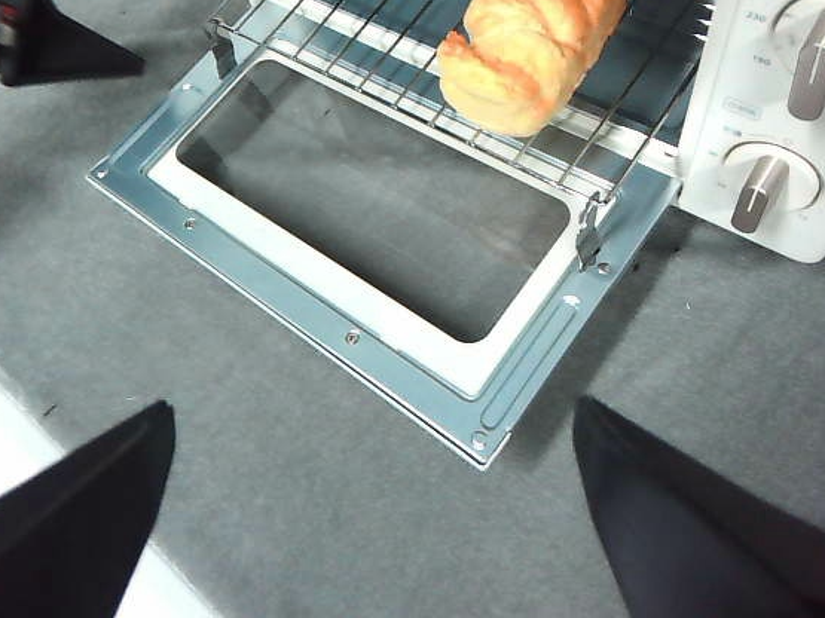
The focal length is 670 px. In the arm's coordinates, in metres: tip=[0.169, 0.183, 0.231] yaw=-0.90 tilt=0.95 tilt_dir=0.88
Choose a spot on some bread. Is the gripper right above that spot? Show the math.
Bread: pixel (537, 24)
Going straight down, the gripper lands at: (507, 569)
Gap right in the picture ≈ 0.046 m
Gap up in the picture ≈ 0.191 m
Picture right, in the arm's axes = (cos(yaw), sin(yaw)) = (cos(-0.90), sin(-0.90)) = (0.622, -0.783)
Picture up, in the arm's axes = (-sin(yaw), cos(yaw)) = (0.783, 0.622)
Move = gap right · picture right + gap up · picture up = 0.046 · (0.622, -0.783) + 0.191 · (0.783, 0.622) = (0.178, 0.083) m
Target = tip + move = (0.169, 0.183) + (0.178, 0.083) = (0.347, 0.266) m
Length of the move = √(0.178² + 0.083²) = 0.196 m
Lined up (within 0.02 m)? 0.196 ≥ 0.02, so no
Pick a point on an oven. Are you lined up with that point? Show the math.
Oven: pixel (442, 253)
Going straight down, the gripper lands at: (507, 569)
Gap right in the picture ≈ -0.019 m
Gap up in the picture ≈ 0.166 m
Picture right, in the arm's axes = (cos(yaw), sin(yaw)) = (cos(-0.90), sin(-0.90)) = (0.622, -0.783)
Picture up, in the arm's axes = (-sin(yaw), cos(yaw)) = (0.783, 0.622)
Move = gap right · picture right + gap up · picture up = -0.019 · (0.622, -0.783) + 0.166 · (0.783, 0.622) = (0.118, 0.118) m
Target = tip + move = (0.169, 0.183) + (0.118, 0.118) = (0.287, 0.301) m
Length of the move = √(0.118² + 0.118²) = 0.167 m
Lined up (within 0.02 m)? 0.167 ≥ 0.02, so no
